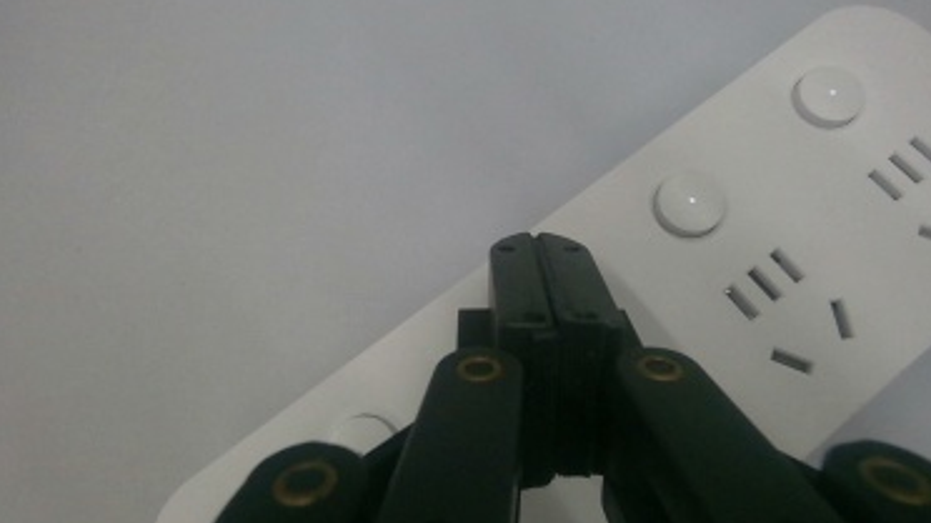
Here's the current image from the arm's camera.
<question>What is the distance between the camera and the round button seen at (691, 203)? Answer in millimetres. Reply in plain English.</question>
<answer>Along the camera's viewing axis, the round button seen at (691, 203) is 115 millimetres out.</answer>
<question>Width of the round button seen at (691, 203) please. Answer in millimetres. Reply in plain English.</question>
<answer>Measured across, the round button seen at (691, 203) comes to 15 millimetres.</answer>
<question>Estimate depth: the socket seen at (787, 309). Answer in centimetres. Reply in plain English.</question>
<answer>The socket seen at (787, 309) has a depth from the camera of 11 centimetres.</answer>
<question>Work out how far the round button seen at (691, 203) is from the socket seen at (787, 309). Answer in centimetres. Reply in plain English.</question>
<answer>The distance of the round button seen at (691, 203) from the socket seen at (787, 309) is about 3 centimetres.</answer>
